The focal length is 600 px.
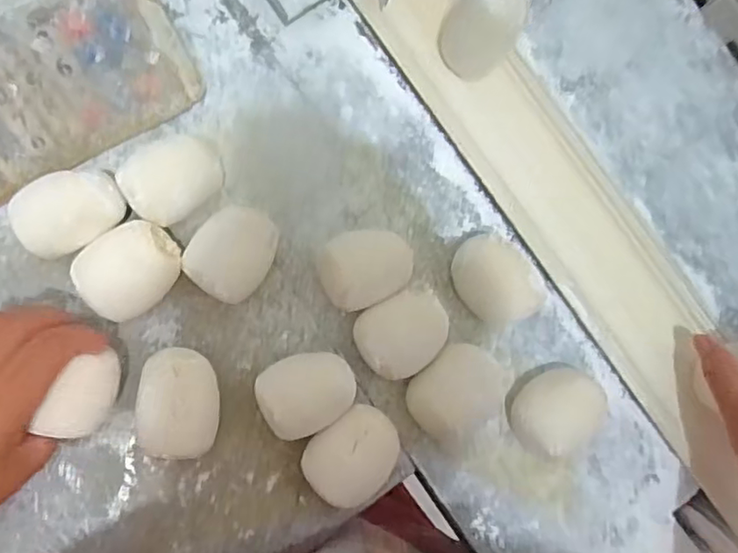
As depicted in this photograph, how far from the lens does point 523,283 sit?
0.397 m

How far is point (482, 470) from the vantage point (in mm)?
421

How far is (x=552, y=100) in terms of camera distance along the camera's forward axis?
0.468 meters

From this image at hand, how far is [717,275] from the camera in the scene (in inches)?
18.44

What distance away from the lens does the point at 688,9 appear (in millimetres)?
497

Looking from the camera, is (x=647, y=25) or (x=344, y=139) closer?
(x=344, y=139)

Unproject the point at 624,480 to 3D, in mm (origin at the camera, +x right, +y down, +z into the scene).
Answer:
(184, 147, 437)

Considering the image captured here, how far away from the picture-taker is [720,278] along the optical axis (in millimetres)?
468

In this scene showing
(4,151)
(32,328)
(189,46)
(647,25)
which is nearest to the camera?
(32,328)

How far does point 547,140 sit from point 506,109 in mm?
39

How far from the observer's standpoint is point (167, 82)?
1.290ft

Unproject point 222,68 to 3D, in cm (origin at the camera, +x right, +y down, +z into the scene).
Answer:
(-10.4, -14.7, 42.6)

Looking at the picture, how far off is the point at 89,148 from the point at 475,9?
0.888ft

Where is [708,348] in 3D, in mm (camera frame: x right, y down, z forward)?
(226, 48, 408)

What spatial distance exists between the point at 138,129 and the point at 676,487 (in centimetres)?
45.2

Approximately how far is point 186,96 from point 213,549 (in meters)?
0.302

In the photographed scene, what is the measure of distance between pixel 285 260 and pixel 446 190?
0.423 feet

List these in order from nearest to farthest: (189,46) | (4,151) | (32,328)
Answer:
(32,328) → (4,151) → (189,46)

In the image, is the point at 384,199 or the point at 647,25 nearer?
the point at 384,199

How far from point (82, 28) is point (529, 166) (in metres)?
0.315

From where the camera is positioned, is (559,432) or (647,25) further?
(647,25)

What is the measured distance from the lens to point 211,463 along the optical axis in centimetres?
39.3

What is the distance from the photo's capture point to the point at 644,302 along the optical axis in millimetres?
453
